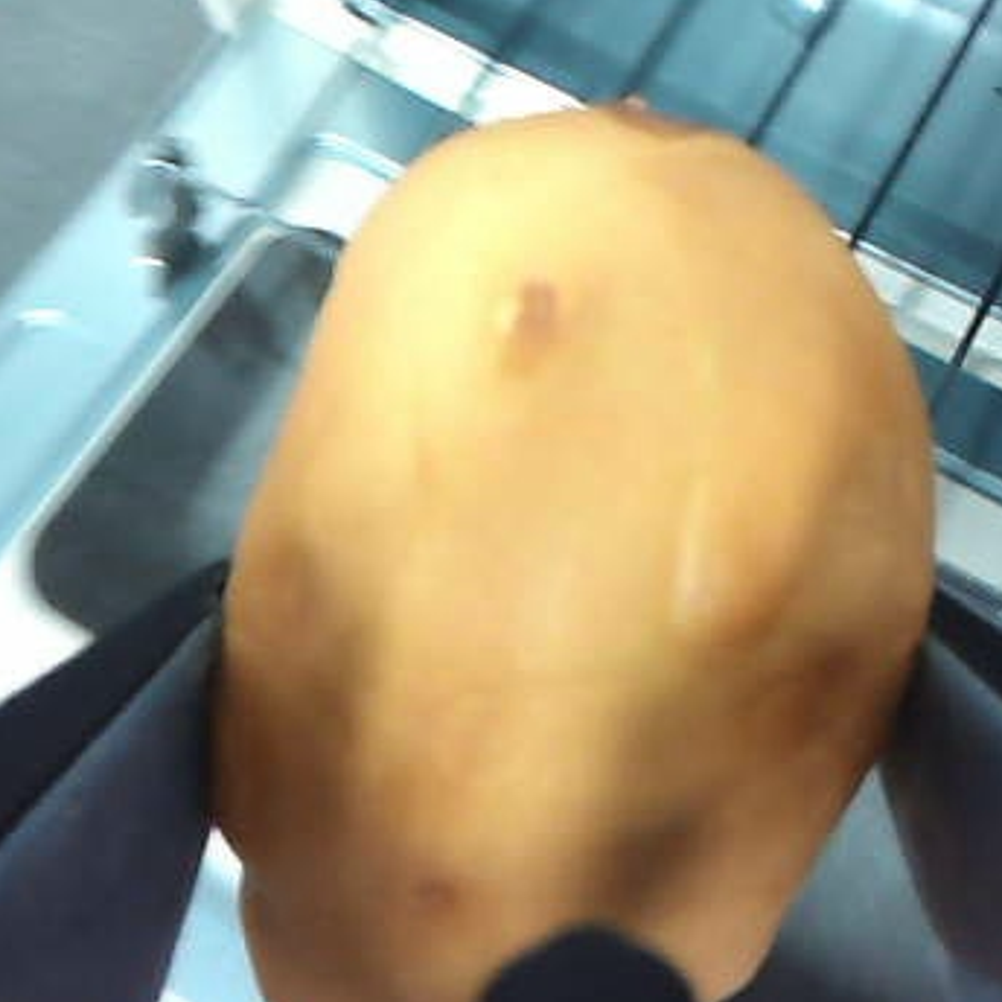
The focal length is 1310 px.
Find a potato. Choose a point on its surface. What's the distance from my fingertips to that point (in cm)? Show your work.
Where the fingertips would meet: pixel (569, 592), depth ~ 13.4 cm
Potato: pixel (578, 613), depth ~ 8.6 cm
Ahead = object depth - fingertip depth = 8.6 - 13.4 = -4.8 cm
Right of the fingertips ~ 0.1 cm
Down from the fingertips ~ -0.8 cm
Straight-line distance = sqrt(ahead**2 + right**2 + down**2) = sqrt((-4.8)**2 + 0.1**2 + (-0.8)**2) = 4.9 cm
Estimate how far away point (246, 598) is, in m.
0.10
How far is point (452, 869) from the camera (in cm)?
8.9
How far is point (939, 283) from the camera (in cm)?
24.1
